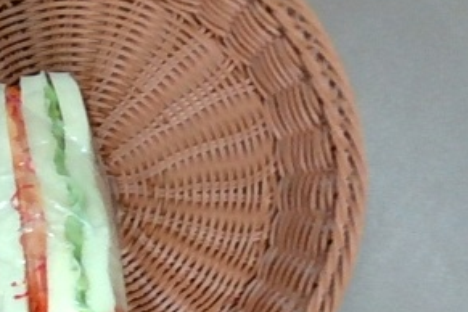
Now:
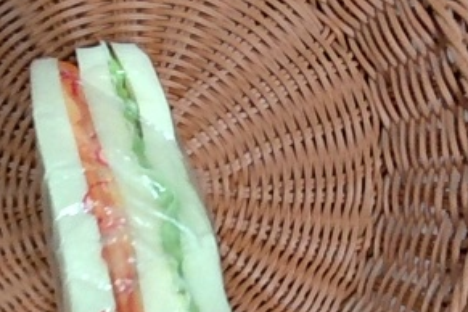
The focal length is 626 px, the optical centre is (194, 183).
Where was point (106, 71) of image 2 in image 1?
[42, 96]
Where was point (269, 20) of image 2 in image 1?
[180, 52]
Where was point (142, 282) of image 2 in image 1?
[48, 261]
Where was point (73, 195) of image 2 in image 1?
[4, 195]
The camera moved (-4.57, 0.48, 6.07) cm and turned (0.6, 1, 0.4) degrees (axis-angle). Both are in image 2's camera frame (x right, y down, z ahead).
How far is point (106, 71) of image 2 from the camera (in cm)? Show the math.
Same point in image 1: (42, 96)
Lens distortion: small
Without the rotation = (42, 96) rotated by (-0.6, -1, -0.4) degrees = (30, 103)
Parallax in x = 30 − 106 = -76 px
Pixels from centre = 30 − 194 = -164 px
Depth = (focal length × move right − pixels from centre × move ahead) / parallax = (626 × (-4.57) − (-164) × 6.07) / (-76) = (-2860.82 − (-995.48)) / (-76) = -1865.34 / (-76) = 24.5 cm
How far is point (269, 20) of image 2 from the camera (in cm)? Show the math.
Same point in image 1: (180, 52)
Lens distortion: small
Without the rotation = (180, 52) rotated by (-0.6, -1, -0.4) degrees = (168, 59)
Parallax in x = 168 − 269 = -101 px
Pixels from centre = 168 − 194 = -26 px
Depth = (focal length × move right − pixels from centre × move ahead) / parallax = (626 × (-4.57) − (-26) × 6.07) / (-101) = (-2860.82 − (-157.82)) / (-101) = -2703 / (-101) = 26.8 cm
